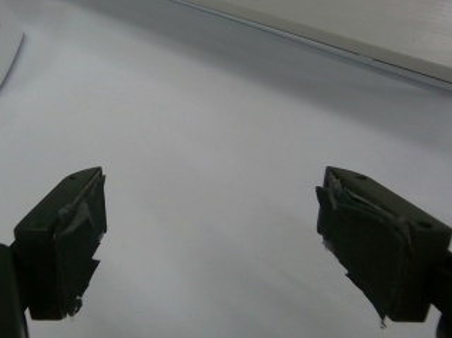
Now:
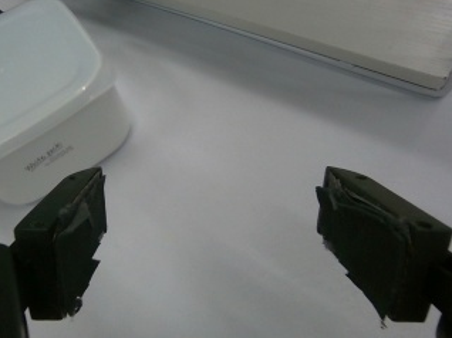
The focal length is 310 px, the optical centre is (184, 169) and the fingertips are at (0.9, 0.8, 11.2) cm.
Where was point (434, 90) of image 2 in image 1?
out of view
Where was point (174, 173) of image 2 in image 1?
[171, 168]
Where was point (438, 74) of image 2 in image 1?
out of view
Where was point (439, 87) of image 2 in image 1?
out of view
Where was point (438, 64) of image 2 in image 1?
out of view
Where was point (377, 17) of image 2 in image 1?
[399, 9]
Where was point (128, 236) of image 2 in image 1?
[126, 233]
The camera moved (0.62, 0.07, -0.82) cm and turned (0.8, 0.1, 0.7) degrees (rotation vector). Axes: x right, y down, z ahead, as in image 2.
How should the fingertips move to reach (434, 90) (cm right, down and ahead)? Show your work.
Match in image 1: out of view, so can't triangulate
Depth ≈ 18.4 cm
Right of the camera ≈ 15.0 cm
Down from the camera ≈ -4.8 cm
From the fingertips = (right, down, depth) - fingertips = (15.0, -4.8, 18.4) - (0.9, 0.8, 11.2) = (14.1, -5.6, 7.2) cm
Is that point where the fingertips would close? no
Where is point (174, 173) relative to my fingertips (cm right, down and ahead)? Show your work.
Match in image 1: (171, 168)
Lens distortion: small
Corrected for the turn = (171, 168) rotated by (-0.8, -0.1, -0.7) degrees = (170, 172)
Disparity in x = 170 - 174 = -4 px, too small to triangulate
Depth ≈ 20.3 cm
Right of the camera = (x - centre x) × depth / focal length = (174 - 184) × 20.3 / 310 = -0.7 cm
Down from the camera = (y - centre y) × depth / focal length = (173 - 169) × 20.3 / 310 = 0.3 cm
From the fingertips = (right, down, depth) - fingertips = (-0.7, 0.3, 20.3) - (0.9, 0.8, 11.2) = (-1.6, -0.5, 9.1) cm
Is that point where the fingertips would close? no
